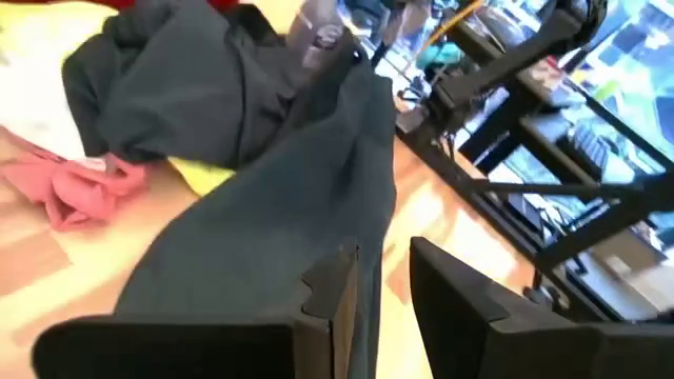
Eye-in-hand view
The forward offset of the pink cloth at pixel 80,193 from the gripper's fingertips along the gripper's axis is 187mm.
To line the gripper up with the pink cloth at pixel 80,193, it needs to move 244mm left.
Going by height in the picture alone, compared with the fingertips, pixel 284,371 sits lower.
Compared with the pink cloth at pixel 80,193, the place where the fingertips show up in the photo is lower.
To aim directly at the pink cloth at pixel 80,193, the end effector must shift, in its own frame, down.
